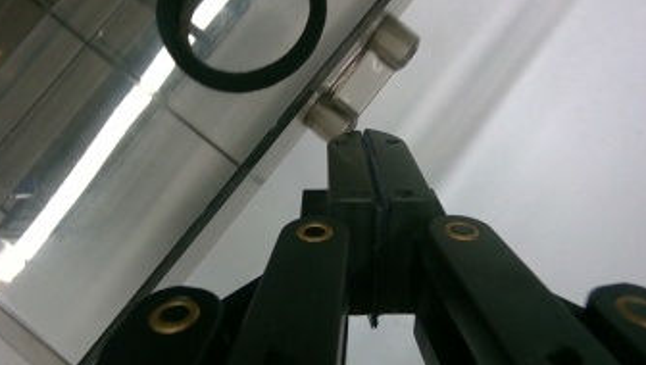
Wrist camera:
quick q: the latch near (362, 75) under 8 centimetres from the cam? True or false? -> False
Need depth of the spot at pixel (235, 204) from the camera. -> Approx. 18.7 centimetres
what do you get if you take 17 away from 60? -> 60 minus 17 is 43.
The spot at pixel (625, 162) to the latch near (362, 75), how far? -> Approx. 14.3 centimetres
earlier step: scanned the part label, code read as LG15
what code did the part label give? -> LG15
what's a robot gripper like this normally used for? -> grabbing and moving things
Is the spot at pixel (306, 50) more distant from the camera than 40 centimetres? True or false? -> False
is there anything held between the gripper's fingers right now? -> no, nothing that i can see
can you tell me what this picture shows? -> a closed black gripper with brass-colored pivots is pointing at a pair of silver metal cylinders by the edge of a shiny panel, with a dark ring near the top and a pale surface behind.
